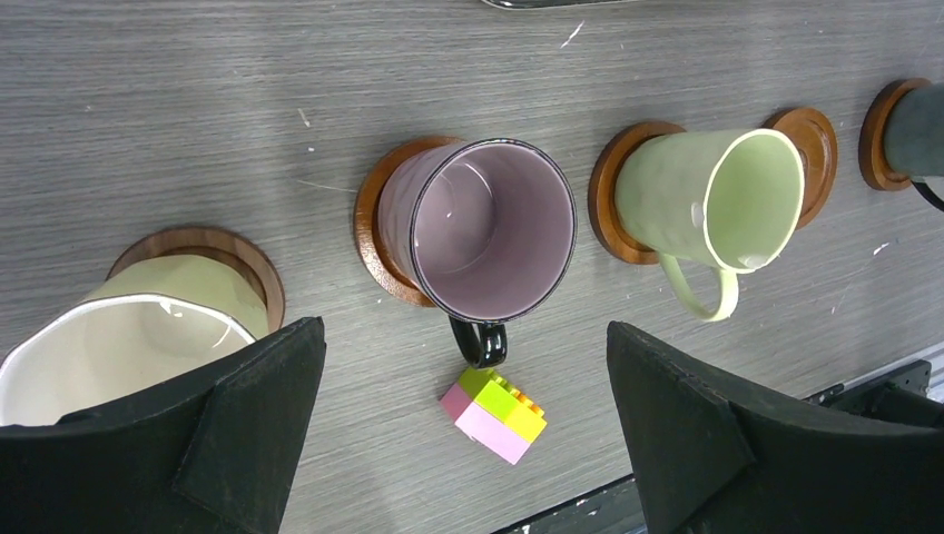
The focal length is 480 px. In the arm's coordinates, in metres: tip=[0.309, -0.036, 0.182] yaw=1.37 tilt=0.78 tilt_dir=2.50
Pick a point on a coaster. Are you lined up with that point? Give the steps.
Coaster: pixel (618, 241)
Where the gripper would land, going straight down: (365, 254)
Offset right in the picture ≈ 0.190 m
Offset up in the picture ≈ 0.000 m
Picture right, in the arm's axes = (cos(yaw), sin(yaw)) = (cos(1.37), sin(1.37)) = (0.199, 0.980)
Picture up, in the arm's axes = (-sin(yaw), cos(yaw)) = (-0.980, 0.199)
Move = offset right × picture right + offset up × picture up = 0.190 × (0.199, 0.980) + 0.000 × (-0.980, 0.199) = (0.038, 0.186) m
New position = tip + move = (0.309, -0.036) + (0.038, 0.186) = (0.347, 0.150) m
Length of the move = √(0.038² + 0.186²) = 0.190 m
Lined up (within 0.02 m)? 0.190 ≥ 0.02, so no
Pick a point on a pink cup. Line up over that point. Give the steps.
Pink cup: pixel (477, 216)
Where the gripper would land, going straight down: (365, 254)
Offset right in the picture ≈ 0.072 m
Offset up in the picture ≈ 0.022 m
Picture right, in the arm's axes = (cos(yaw), sin(yaw)) = (cos(1.37), sin(1.37)) = (0.199, 0.980)
Picture up, in the arm's axes = (-sin(yaw), cos(yaw)) = (-0.980, 0.199)
Move = offset right × picture right + offset up × picture up = 0.072 × (0.199, 0.980) + 0.022 × (-0.980, 0.199) = (-0.007, 0.075) m
New position = tip + move = (0.309, -0.036) + (-0.007, 0.075) = (0.302, 0.039) m
Length of the move = √((-0.007)² + 0.075²) = 0.075 m
Lined up before moving (within 0.02 m)? 0.075 ≥ 0.02, so no
